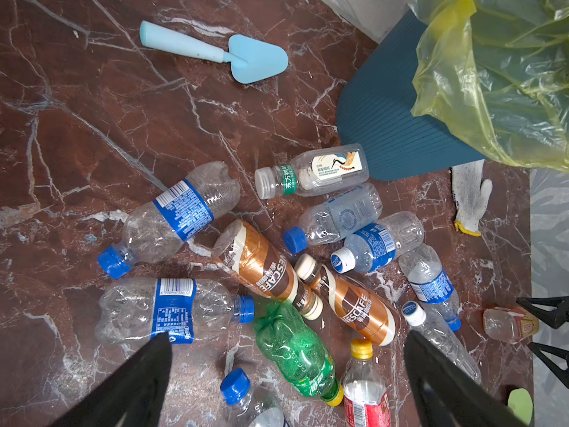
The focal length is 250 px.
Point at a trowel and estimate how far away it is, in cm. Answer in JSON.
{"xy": [258, 59], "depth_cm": 37.4}
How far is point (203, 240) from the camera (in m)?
0.319
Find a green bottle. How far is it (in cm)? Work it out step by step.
Position in the image: (289, 344)
Endpoints: (281, 372), (320, 340)
Span in pixels = √((320 - 281)² + (372 - 340)²) = 50 px
True span ≈ 5.8 cm
Depth = focal length × true span / span in pixels = 250 × 5.8 / 50 = 29.0 cm
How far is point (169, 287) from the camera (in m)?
0.263
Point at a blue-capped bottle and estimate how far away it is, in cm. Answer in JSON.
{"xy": [165, 221], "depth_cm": 25.3}
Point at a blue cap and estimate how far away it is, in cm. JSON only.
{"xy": [236, 383], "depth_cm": 27.0}
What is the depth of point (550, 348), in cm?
46.4
